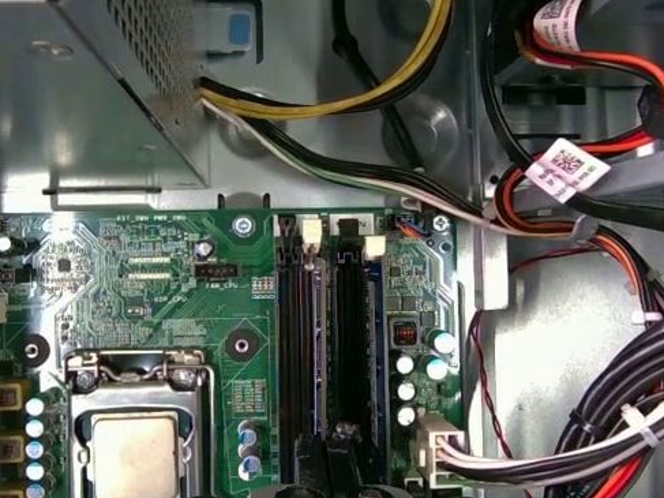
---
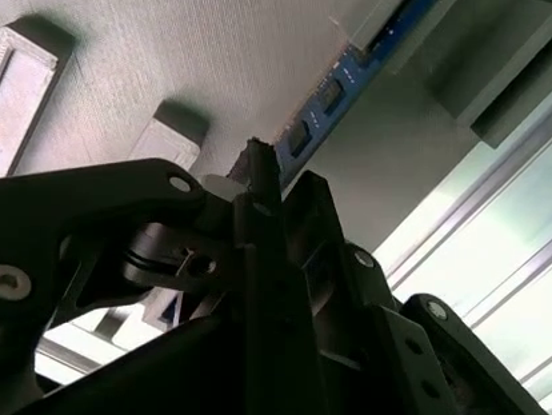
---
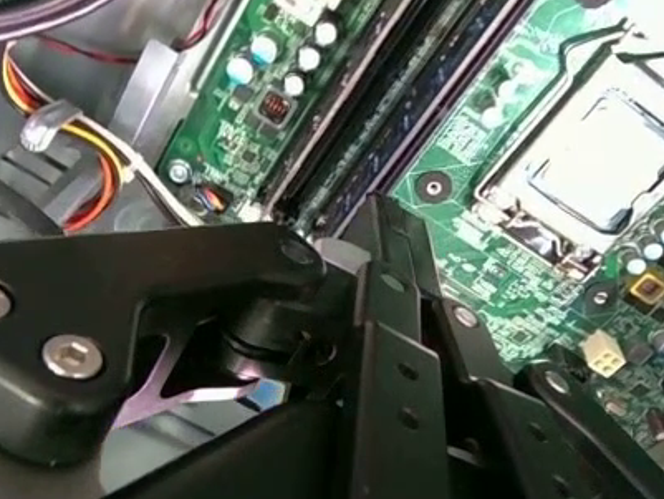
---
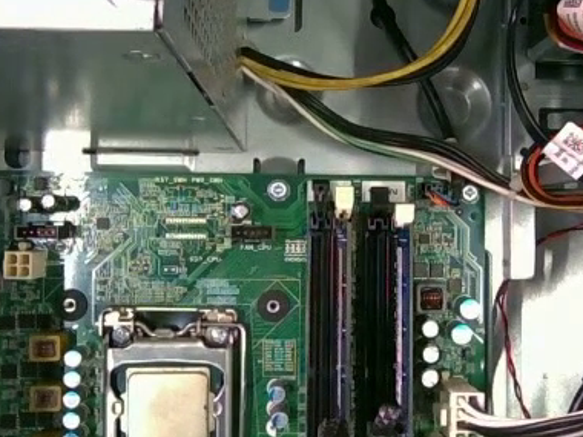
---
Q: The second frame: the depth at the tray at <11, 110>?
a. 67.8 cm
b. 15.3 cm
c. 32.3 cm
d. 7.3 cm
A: b
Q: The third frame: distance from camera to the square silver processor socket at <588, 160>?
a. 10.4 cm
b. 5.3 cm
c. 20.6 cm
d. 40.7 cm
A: c
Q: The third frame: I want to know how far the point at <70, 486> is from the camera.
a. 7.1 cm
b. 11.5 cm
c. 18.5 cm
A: a
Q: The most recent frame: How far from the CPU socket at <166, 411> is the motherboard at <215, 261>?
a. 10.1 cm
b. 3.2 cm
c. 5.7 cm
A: c
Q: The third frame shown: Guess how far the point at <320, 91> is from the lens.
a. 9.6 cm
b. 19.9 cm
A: b
